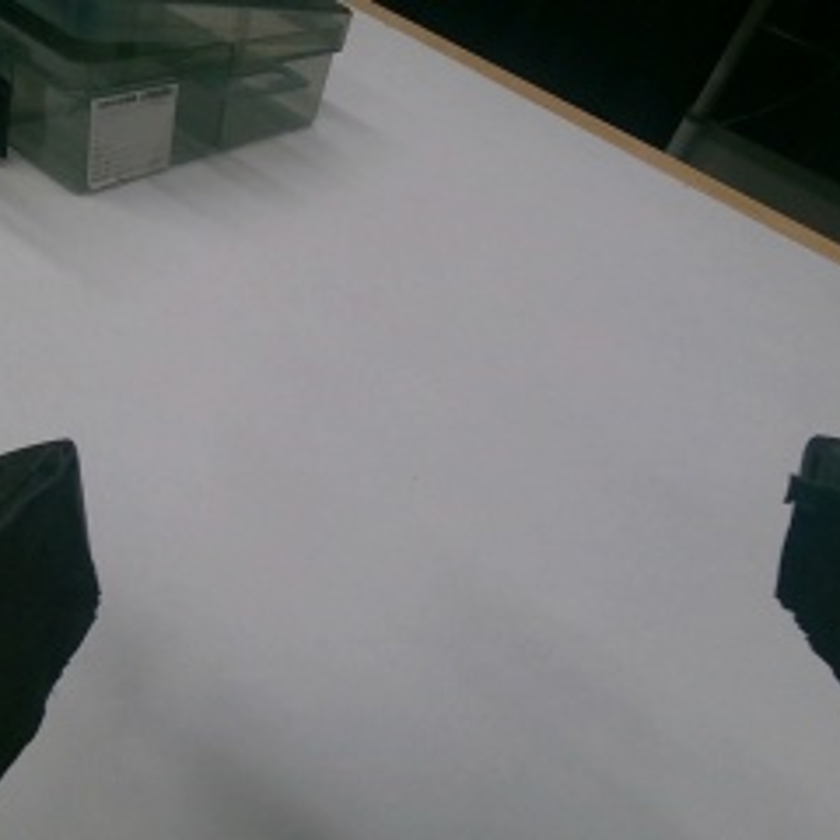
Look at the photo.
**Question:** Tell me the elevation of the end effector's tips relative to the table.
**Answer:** 57mm

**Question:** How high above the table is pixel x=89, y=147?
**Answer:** 17mm

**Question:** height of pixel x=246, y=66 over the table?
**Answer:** 36mm

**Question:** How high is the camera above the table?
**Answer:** 133mm

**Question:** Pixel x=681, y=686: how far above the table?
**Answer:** 0mm

